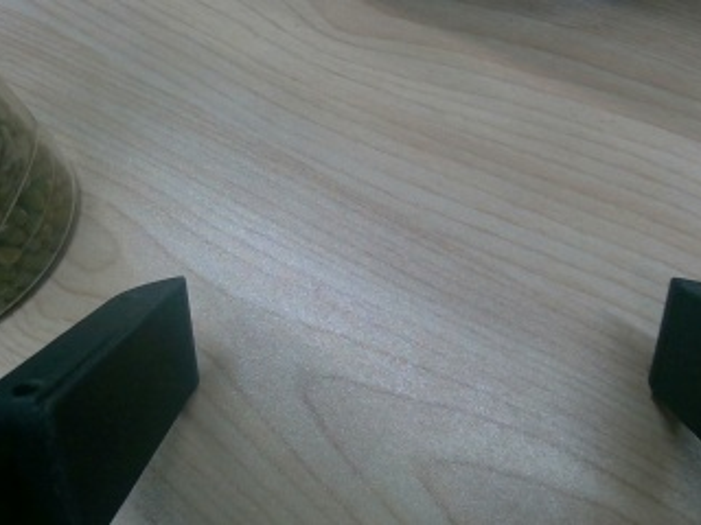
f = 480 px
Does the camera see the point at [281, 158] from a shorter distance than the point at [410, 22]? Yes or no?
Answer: Yes
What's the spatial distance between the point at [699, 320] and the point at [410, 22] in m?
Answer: 0.105 meters
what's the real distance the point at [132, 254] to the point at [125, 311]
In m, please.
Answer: 0.037 meters
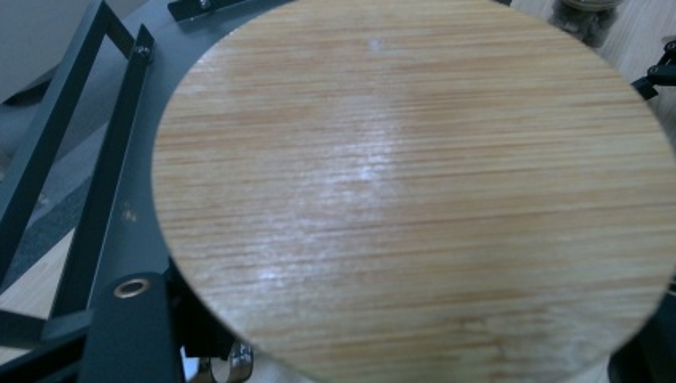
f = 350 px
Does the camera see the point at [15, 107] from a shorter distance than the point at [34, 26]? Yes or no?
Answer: No
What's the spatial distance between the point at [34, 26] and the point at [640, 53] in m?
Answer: 1.647 meters
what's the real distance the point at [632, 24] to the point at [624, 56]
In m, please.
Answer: 0.060 meters
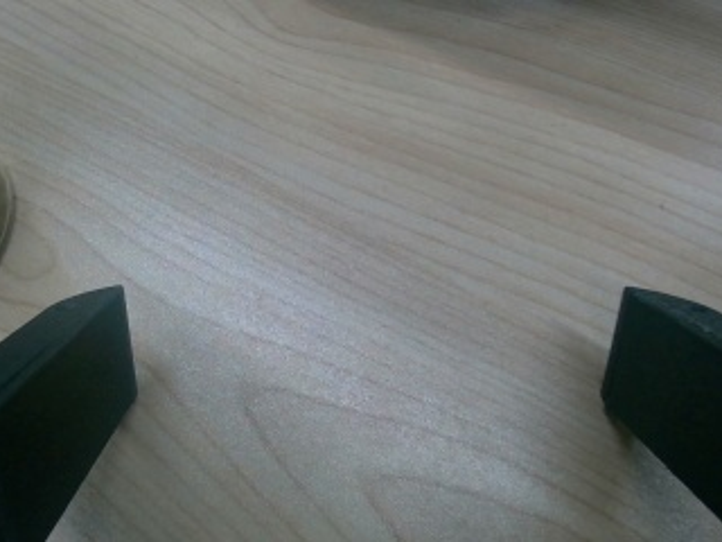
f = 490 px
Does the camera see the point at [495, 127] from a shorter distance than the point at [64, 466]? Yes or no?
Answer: No
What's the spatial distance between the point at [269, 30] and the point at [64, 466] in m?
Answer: 0.113 meters
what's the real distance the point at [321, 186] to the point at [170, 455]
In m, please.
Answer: 0.059 meters
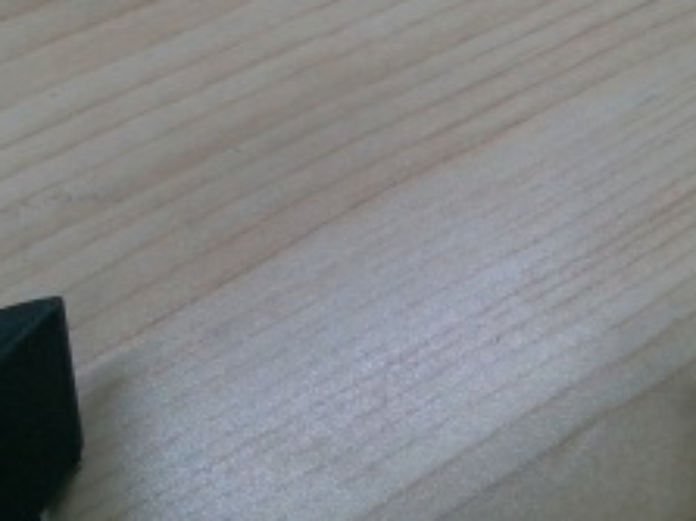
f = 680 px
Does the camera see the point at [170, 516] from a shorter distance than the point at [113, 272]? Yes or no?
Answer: Yes
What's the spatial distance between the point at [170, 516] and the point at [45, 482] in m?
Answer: 0.029 meters
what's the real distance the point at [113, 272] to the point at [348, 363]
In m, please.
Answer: 0.047 meters
